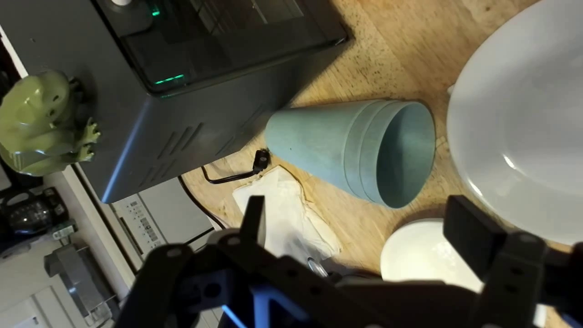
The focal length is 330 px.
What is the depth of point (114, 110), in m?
0.231
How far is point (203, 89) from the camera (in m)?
0.221
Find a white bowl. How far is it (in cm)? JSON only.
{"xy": [415, 255], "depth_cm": 34.5}
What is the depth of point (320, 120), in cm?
30.0
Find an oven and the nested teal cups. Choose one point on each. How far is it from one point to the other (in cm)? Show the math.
Oven: at (214, 115), depth ≈ 27.9 cm
Nested teal cups: at (324, 143), depth ≈ 28.5 cm
Offset in the image plane ≈ 9.5 cm
Depth offset = 28.5 - 27.9 = 0.6 cm
Straight-line distance = √(offset in the image plane² + depth offset²) = √(9.5² + 0.6²) = 9.5 cm
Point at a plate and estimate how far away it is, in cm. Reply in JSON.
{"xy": [524, 113], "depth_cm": 24.6}
